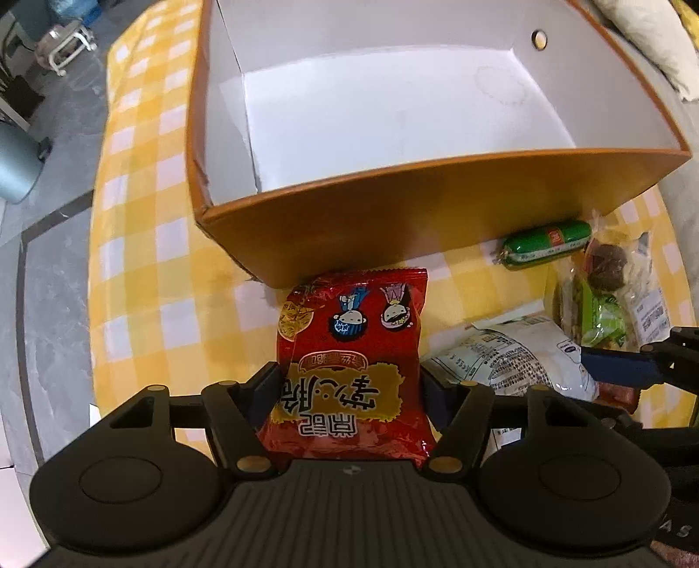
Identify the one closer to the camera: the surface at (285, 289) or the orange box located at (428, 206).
The orange box located at (428, 206)

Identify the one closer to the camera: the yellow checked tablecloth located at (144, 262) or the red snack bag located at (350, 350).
The red snack bag

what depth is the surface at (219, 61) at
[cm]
15.1 cm

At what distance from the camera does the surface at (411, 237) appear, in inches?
6.4 in

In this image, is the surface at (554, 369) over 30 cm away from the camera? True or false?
False

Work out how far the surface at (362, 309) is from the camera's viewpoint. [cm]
15.7 cm

